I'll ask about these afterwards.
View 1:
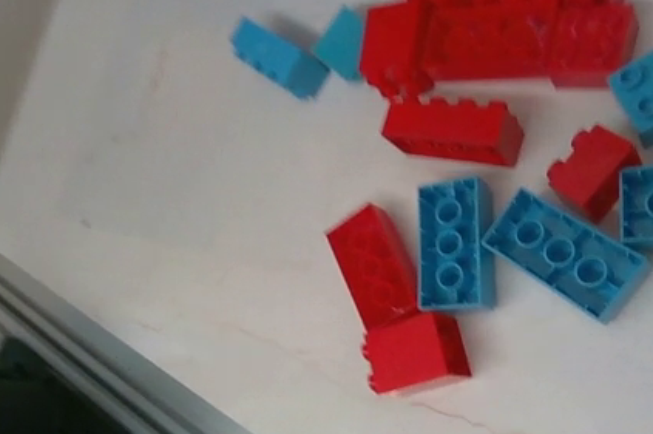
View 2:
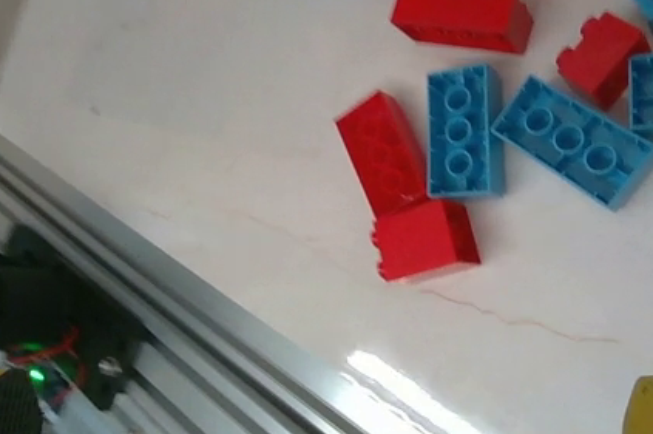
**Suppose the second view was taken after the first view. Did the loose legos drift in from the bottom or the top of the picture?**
the bottom

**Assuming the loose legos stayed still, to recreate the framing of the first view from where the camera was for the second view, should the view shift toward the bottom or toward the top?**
toward the top

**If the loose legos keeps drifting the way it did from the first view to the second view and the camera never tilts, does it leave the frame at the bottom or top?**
top

